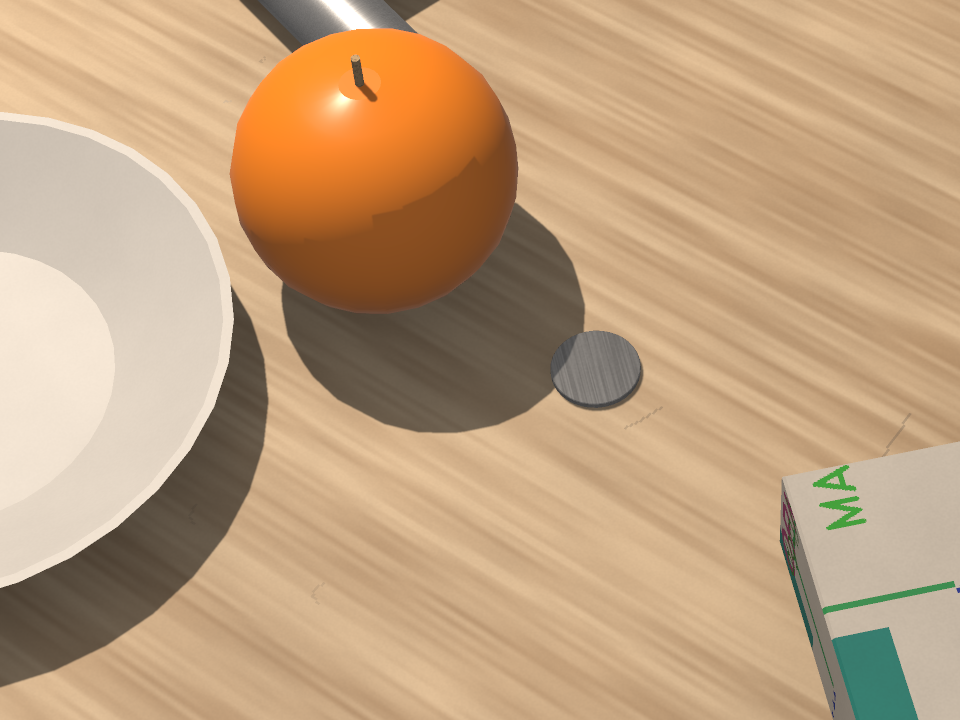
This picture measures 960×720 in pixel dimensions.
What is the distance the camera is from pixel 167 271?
2.454ft

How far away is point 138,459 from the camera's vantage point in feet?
2.330

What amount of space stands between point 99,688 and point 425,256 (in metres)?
0.144

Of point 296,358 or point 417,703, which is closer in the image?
point 417,703

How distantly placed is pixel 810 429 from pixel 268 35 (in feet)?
0.726

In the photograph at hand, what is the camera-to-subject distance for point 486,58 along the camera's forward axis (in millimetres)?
806

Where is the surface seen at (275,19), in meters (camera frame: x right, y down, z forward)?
(-0.064, -0.107, 0.822)

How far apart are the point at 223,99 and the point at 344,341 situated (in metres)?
0.102

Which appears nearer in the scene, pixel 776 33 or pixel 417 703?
pixel 417 703

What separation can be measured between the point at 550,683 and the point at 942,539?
0.107m

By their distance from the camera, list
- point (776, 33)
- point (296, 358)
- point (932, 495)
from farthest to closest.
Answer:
point (776, 33)
point (296, 358)
point (932, 495)

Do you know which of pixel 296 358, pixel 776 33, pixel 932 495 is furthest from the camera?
pixel 776 33

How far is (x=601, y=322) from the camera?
2.444ft

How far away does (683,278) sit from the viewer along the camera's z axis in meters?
0.752

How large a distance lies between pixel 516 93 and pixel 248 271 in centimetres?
10.1

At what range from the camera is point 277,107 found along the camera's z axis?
710mm

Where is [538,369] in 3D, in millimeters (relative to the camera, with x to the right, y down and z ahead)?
(16, 3, 737)

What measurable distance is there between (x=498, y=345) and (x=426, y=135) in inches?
2.88

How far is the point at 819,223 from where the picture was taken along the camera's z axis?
0.760 meters

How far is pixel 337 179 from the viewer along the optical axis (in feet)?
2.287

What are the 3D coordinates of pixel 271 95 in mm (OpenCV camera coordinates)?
(-57, -72, 714)

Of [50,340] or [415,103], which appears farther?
[50,340]

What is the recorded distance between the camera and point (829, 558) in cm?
65.6
